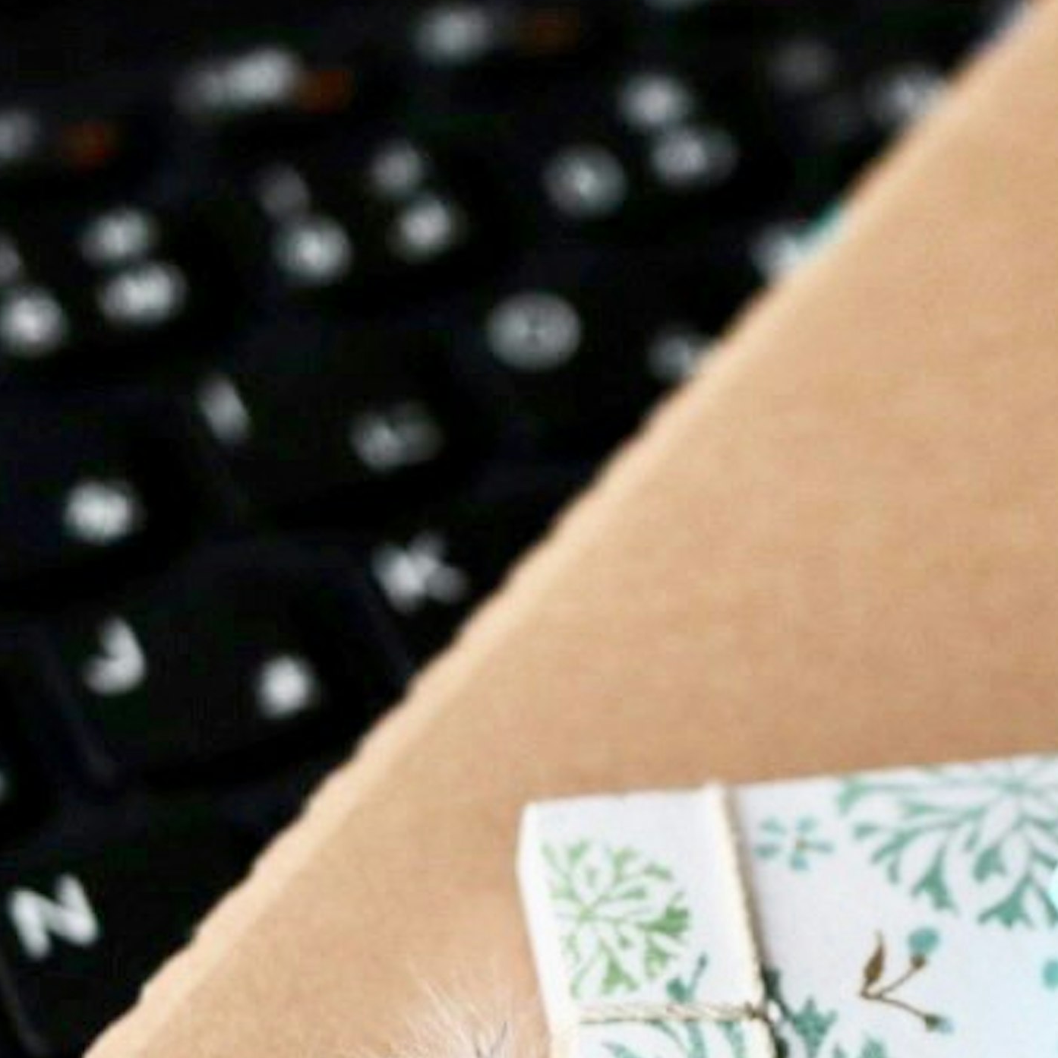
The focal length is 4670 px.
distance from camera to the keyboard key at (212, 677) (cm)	26.1
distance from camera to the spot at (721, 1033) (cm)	22.4
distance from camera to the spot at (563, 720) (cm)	24.8
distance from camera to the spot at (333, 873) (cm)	24.0
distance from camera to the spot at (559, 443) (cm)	28.2
